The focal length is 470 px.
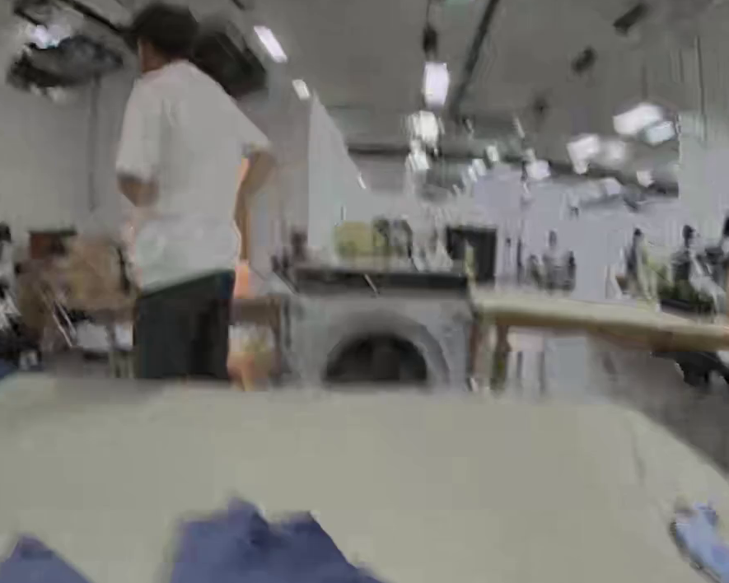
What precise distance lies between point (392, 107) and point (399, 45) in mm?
1242

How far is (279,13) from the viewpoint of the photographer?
7.355 m

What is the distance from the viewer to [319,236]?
23.333 ft

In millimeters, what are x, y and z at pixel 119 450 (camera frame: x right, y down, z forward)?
(-420, 249, 693)

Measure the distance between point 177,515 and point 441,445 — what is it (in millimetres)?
449

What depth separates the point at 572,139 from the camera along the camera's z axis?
802.6cm

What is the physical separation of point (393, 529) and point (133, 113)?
47.31 inches

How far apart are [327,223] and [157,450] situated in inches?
273.36

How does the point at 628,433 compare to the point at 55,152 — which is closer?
the point at 628,433

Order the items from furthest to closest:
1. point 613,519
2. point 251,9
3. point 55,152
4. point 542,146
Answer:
point 542,146, point 251,9, point 55,152, point 613,519

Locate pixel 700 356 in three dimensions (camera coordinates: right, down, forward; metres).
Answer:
(2.929, 0.403, 3.395)

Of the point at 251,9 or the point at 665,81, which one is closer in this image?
the point at 665,81

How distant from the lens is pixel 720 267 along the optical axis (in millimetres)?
3338

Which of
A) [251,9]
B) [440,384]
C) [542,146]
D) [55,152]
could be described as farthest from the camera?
[542,146]

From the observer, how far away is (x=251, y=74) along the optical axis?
19.281 ft

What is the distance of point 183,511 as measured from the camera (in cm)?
51.8

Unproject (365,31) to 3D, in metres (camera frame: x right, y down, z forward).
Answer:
(-0.004, -4.876, 8.034)

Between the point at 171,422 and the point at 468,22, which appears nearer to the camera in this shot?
the point at 171,422

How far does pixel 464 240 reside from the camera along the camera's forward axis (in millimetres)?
7990

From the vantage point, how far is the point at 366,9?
24.169ft

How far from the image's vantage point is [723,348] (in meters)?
1.395

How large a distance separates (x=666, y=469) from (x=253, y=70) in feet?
21.370

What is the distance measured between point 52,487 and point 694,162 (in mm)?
7257
